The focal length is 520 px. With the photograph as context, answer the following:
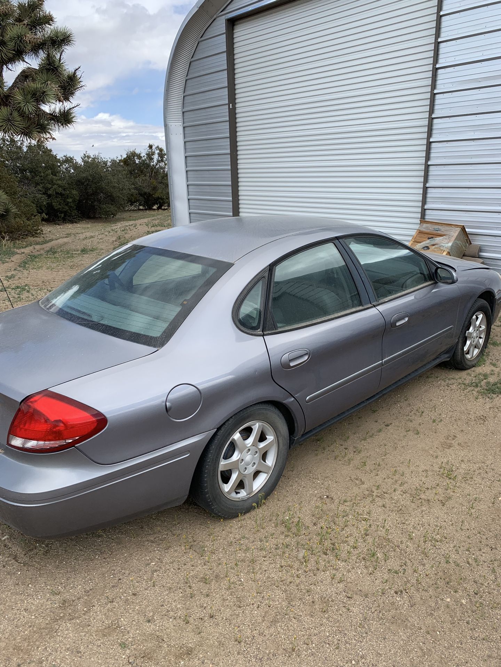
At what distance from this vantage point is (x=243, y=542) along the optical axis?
107 inches

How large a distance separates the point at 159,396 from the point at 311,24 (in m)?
9.13

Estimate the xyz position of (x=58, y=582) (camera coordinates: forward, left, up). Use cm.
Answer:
(249, 93, -120)

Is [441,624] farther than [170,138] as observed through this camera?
No

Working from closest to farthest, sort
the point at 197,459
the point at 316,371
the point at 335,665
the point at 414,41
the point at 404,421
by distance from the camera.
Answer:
the point at 335,665 < the point at 197,459 < the point at 316,371 < the point at 404,421 < the point at 414,41

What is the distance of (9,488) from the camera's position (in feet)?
7.19

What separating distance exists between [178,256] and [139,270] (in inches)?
10.1

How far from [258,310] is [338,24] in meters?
7.98

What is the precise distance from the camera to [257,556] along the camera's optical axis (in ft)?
8.63

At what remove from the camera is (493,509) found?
296 cm

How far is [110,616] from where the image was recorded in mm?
2281

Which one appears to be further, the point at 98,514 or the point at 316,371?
the point at 316,371

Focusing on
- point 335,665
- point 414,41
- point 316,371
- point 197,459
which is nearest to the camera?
point 335,665

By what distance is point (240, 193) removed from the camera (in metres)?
11.5

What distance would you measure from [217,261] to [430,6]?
682cm

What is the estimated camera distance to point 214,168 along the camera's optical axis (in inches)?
466

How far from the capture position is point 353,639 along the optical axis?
85.1 inches

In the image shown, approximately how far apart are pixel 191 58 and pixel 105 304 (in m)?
10.6

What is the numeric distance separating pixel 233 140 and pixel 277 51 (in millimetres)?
2016

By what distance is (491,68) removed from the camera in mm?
6797

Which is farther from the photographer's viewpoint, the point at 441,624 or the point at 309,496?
the point at 309,496

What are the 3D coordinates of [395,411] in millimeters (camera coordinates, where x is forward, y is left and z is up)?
(4156, -1164, -629)

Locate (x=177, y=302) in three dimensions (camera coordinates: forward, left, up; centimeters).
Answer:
(277, 39, 17)
